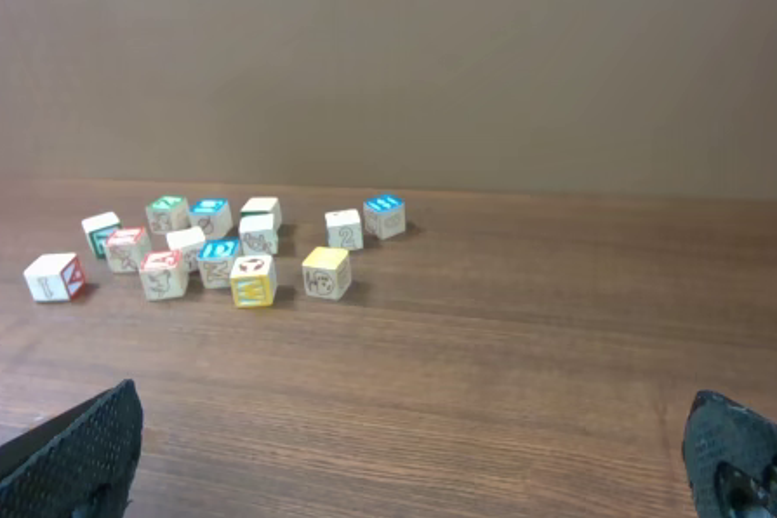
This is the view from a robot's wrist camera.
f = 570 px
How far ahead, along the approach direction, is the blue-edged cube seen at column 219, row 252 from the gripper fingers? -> About 34.1 cm.
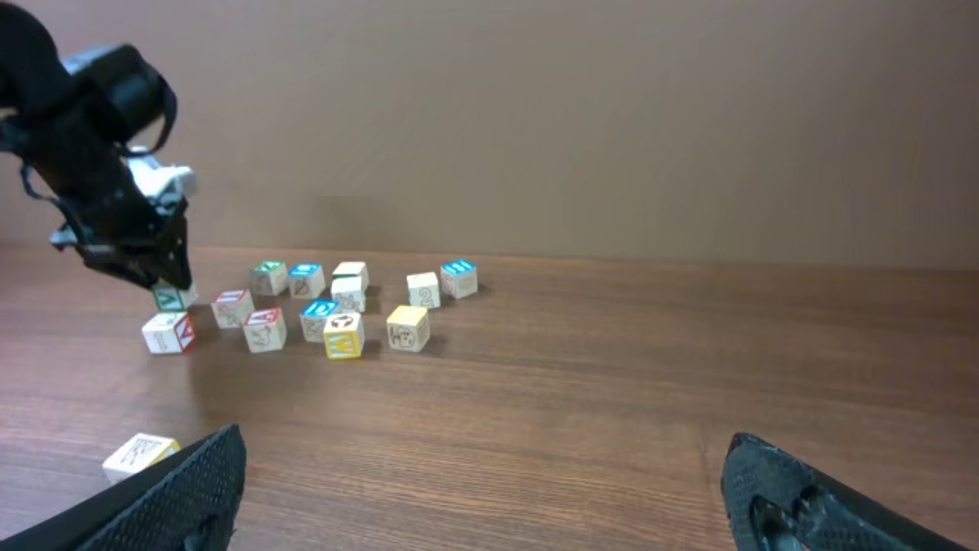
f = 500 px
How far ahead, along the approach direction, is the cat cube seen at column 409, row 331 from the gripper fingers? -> About 31.4 cm.
